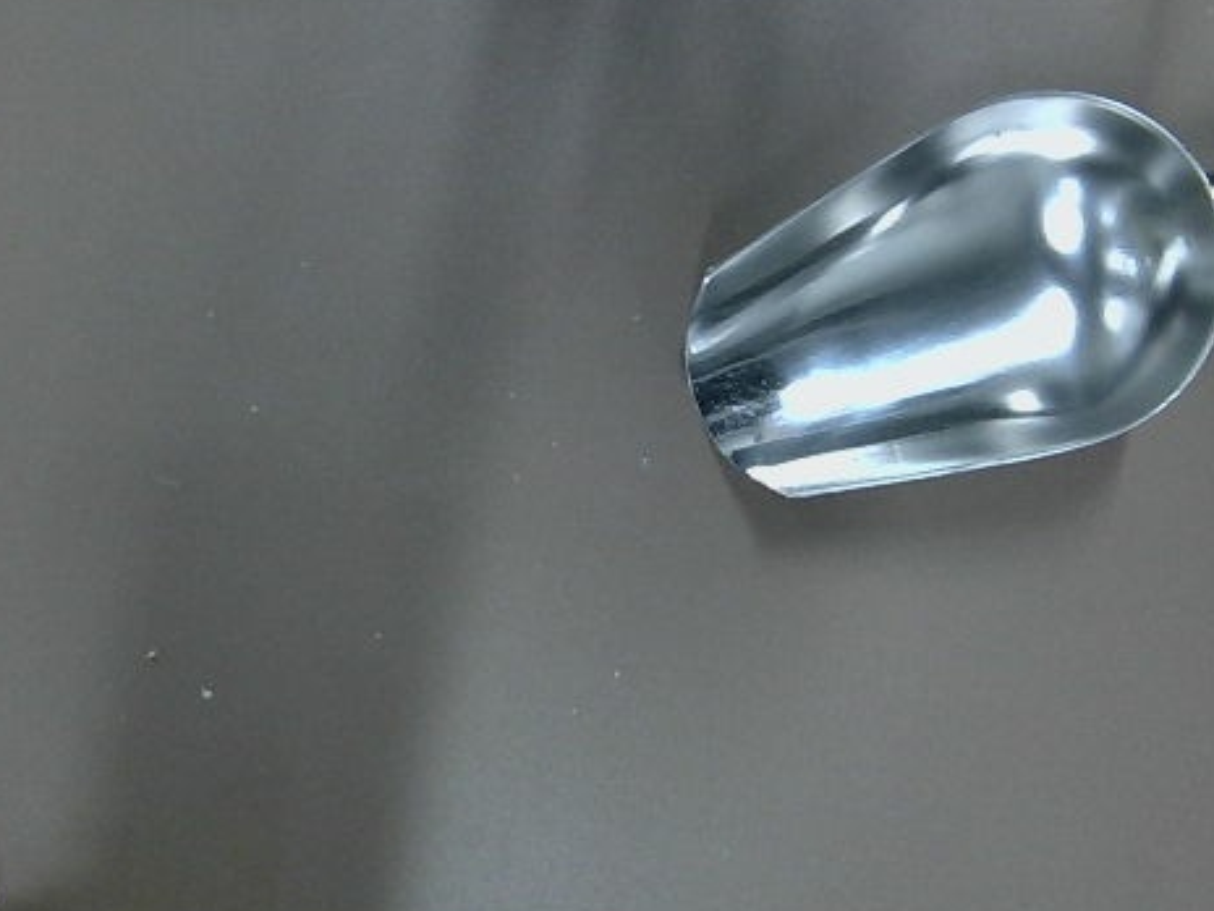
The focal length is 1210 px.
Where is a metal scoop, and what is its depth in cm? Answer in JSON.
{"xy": [1005, 291], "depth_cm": 33.7}
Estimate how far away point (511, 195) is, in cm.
36.0
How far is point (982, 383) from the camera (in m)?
0.337
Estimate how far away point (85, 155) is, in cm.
35.2
